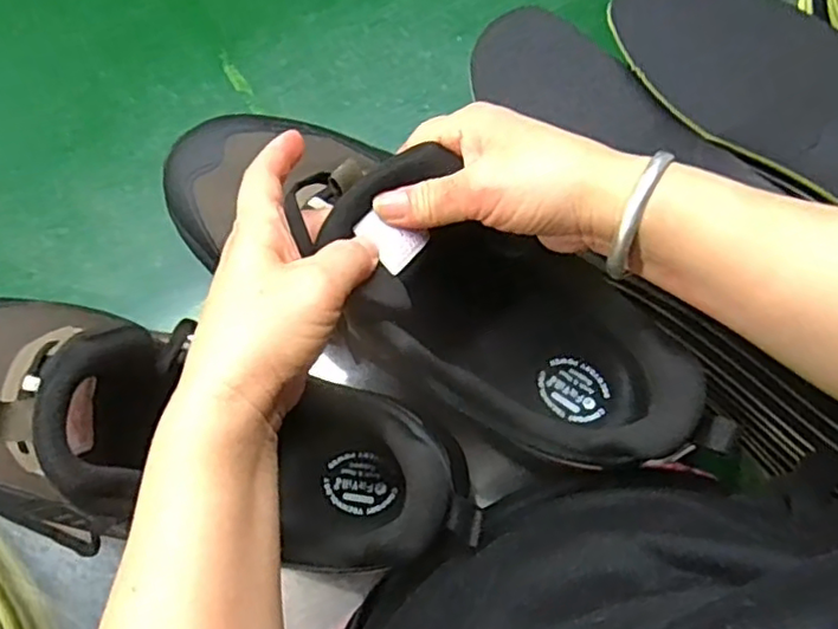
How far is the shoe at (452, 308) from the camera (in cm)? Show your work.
Opposite edges: (186, 133), (732, 445)
Actual size across the line of sight ≈ 32.8 cm
Size in the image = √((732 - 186)² + (445 - 133)²) = 629 px
Focal length ≈ 690 px
Distance = focal length · actual size / size in the image = 690 · 32.8 / 629 = 36.0 cm
